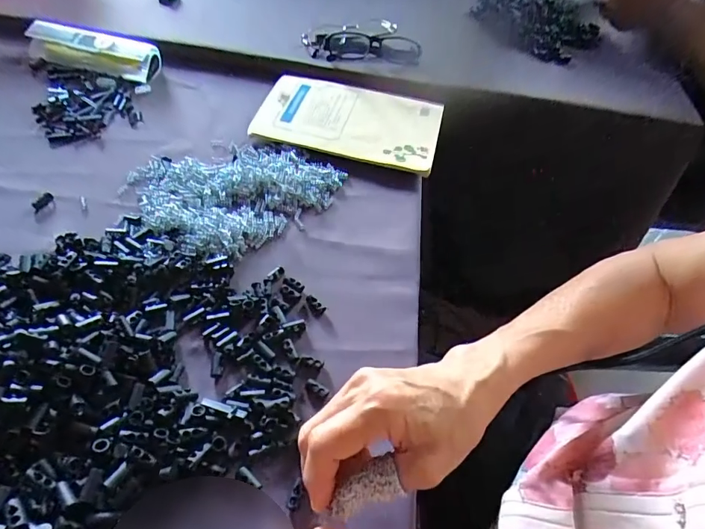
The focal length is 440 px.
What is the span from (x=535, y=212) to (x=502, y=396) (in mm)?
487

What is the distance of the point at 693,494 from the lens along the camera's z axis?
0.223 metres

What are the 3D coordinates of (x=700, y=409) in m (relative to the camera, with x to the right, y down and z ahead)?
(0.193, 0.080, 0.246)

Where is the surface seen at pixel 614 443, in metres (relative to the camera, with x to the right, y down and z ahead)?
(0.160, 0.109, 0.271)

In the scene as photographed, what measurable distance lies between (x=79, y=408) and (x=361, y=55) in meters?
0.519

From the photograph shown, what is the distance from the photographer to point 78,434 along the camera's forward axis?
0.945 feet

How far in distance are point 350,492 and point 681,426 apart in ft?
0.627

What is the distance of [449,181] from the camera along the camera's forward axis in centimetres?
64.1

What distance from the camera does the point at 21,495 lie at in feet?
0.848

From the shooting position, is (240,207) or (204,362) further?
(240,207)

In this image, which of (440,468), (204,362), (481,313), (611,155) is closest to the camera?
(440,468)

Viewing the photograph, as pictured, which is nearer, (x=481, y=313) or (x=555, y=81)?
(x=555, y=81)

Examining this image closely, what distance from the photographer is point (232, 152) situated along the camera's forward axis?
0.483 metres

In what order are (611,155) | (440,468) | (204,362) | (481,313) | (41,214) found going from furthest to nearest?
1. (481,313)
2. (611,155)
3. (41,214)
4. (204,362)
5. (440,468)

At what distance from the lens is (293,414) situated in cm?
31.6

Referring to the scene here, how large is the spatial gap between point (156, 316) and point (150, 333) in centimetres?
1.7

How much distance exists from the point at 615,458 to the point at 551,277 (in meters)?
0.556

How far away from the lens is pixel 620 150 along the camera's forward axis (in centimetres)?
61.9

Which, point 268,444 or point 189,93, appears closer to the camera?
point 268,444

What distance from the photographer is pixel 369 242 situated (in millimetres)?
432

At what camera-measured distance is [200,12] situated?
0.840 m

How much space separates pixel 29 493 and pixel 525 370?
12.23 inches

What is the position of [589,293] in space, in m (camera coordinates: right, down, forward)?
(0.176, 0.021, 0.328)
